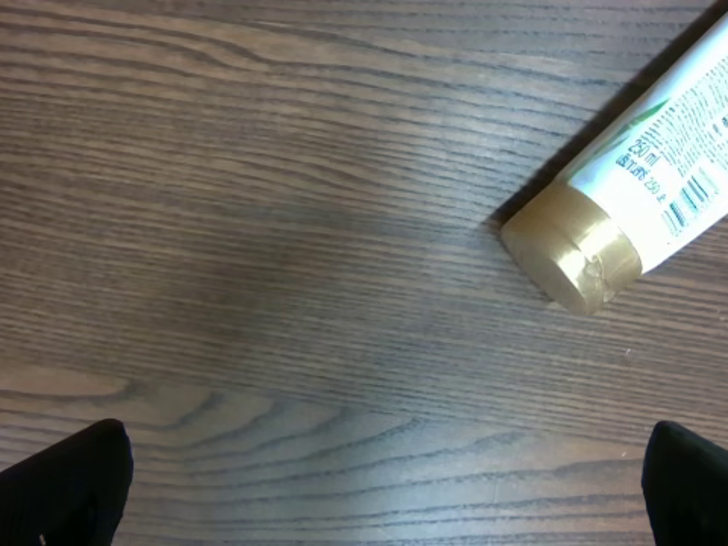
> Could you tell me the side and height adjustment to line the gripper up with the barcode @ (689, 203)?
Move the gripper 10.9 cm to the right and 1.9 cm up.
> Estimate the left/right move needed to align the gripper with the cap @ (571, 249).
Close to 6.7 cm to the right.
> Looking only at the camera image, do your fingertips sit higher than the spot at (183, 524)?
Yes.
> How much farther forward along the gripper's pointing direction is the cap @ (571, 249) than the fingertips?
About 8.7 cm along the axis.
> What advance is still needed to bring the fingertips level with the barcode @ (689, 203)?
Roughly 9.4 cm.
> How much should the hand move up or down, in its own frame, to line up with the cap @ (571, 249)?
Approximately 0.5 cm up.
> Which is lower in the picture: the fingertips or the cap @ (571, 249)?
The fingertips are lower in the picture.
